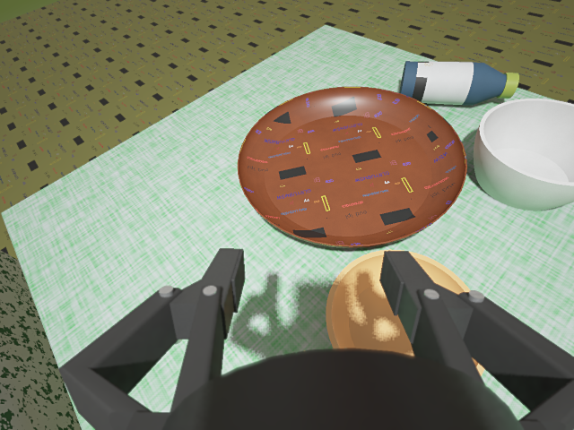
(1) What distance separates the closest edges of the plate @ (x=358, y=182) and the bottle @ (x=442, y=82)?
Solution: 0.6 inches
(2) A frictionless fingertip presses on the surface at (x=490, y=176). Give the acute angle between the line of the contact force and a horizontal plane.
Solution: 15°
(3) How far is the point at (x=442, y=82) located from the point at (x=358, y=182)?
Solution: 7.0 inches
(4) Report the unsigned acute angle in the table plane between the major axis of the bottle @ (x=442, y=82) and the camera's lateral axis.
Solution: 15°
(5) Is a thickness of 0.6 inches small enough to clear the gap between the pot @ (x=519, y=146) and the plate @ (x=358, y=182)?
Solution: No
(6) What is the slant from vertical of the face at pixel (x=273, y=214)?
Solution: 53°
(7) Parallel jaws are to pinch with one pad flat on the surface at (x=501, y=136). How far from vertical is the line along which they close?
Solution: 69°
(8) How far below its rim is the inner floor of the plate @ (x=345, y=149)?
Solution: 1.1 inches
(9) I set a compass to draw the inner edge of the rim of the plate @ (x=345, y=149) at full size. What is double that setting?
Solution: 9.7 inches
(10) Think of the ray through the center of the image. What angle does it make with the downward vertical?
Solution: 36°
